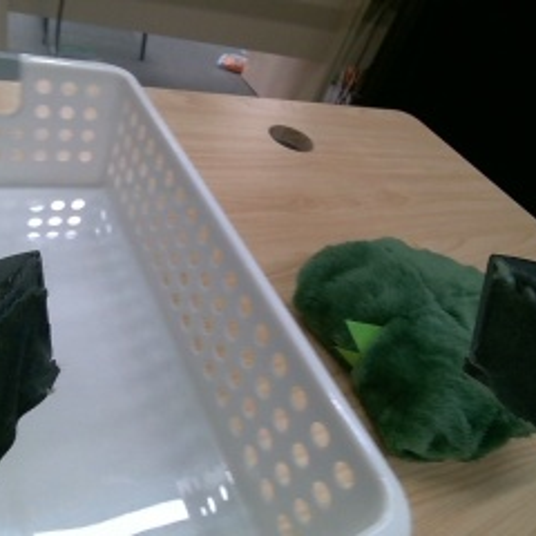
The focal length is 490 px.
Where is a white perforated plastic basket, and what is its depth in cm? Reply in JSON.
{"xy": [193, 436], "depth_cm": 22.8}
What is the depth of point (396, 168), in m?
0.518
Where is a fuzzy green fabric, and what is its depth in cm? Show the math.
Position in the image: (380, 284)
Edges: (365, 241), (469, 459)
Apparent span = √((469 - 365)² + (459 - 241)²) = 242 px
True span ≈ 12.8 cm
Distance = focal length · true span / apparent span = 490 · 12.8 / 242 = 25.9 cm
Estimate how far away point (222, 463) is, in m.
0.222
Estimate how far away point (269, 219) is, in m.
0.378
